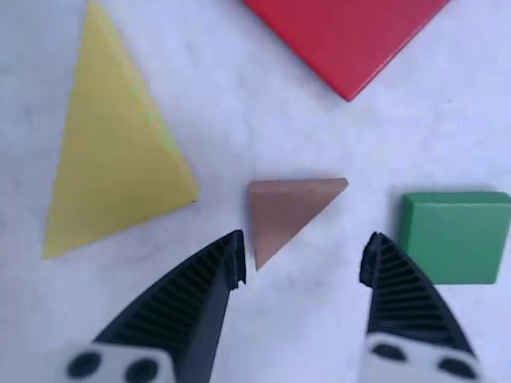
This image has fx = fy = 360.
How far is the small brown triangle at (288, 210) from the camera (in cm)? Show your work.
Actual span: about 2.3 cm
Edge pixels: (260, 180), (304, 227)
Span in the image = sqrt((304 - 260)^2 + (227 - 180)^2) = 64 px
Depth = focal length * actual span / span in the image = 360 * 2.3 / 64 = 12.9 cm
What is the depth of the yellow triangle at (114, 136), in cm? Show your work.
Actual span: about 4.0 cm
Edge pixels: (65, 128), (179, 148)
Span in the image = sqrt((179 - 65)^2 + (148 - 128)^2) = 116 px
Depth = focal length * actual span / span in the image = 360 * 4.0 / 116 = 12.4 cm
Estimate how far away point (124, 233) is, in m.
0.143
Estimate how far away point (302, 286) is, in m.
0.148
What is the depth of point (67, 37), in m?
0.114
